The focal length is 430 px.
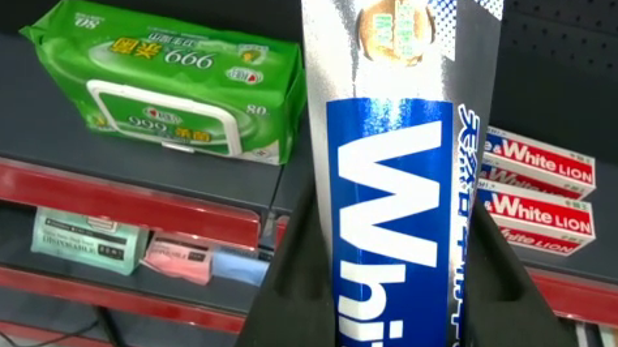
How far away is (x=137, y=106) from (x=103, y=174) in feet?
0.273

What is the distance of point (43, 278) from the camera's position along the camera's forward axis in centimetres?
76.7

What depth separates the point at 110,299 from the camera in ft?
2.534

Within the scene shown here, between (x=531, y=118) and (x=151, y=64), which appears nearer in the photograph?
(x=151, y=64)

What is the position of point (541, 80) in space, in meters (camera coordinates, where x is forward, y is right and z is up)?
(0.515, 0.290, 0.116)

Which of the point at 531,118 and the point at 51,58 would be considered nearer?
the point at 51,58

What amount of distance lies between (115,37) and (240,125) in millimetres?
116

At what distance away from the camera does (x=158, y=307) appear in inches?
30.16

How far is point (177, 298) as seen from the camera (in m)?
0.756

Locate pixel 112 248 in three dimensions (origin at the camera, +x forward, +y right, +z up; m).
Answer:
(0.755, -0.332, -0.129)

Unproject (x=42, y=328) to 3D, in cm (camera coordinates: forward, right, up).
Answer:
(109.1, -64.8, -37.9)

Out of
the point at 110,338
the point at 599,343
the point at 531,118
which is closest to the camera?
the point at 531,118

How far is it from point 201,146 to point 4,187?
0.187 meters

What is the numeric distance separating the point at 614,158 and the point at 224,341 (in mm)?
953

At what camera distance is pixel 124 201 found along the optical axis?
39.6 cm

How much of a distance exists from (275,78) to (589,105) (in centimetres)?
40.0

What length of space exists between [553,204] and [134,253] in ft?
2.166

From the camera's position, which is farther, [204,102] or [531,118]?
[531,118]

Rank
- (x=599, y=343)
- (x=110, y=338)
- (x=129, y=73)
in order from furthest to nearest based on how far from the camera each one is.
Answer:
(x=110, y=338), (x=599, y=343), (x=129, y=73)

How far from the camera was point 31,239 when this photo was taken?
2.589 ft

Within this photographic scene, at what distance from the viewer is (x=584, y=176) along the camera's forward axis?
37.1 centimetres

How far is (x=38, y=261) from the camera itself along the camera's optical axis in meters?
0.771

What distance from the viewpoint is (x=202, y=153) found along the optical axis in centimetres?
41.4
